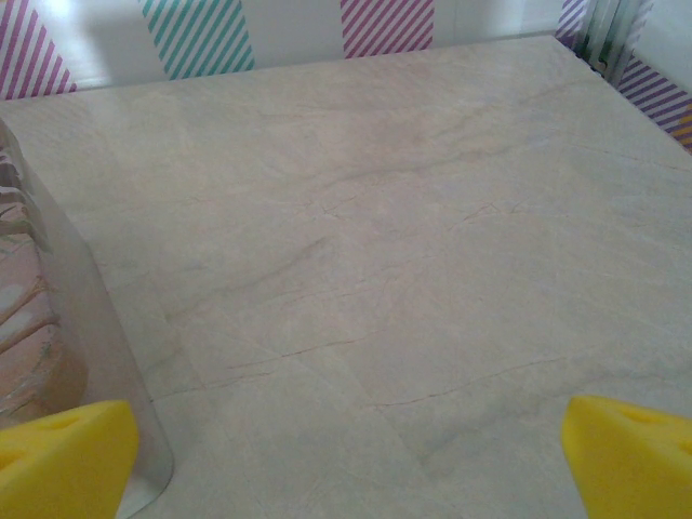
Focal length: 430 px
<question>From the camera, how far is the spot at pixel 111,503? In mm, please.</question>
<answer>85</answer>
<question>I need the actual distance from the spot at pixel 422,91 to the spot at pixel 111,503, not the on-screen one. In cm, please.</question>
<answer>34.7</answer>
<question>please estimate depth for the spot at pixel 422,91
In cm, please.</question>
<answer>35.2</answer>
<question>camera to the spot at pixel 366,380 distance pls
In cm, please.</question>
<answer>18.3</answer>
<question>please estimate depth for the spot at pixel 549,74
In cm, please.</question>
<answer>35.7</answer>
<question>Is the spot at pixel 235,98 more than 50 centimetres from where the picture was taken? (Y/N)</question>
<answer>N</answer>
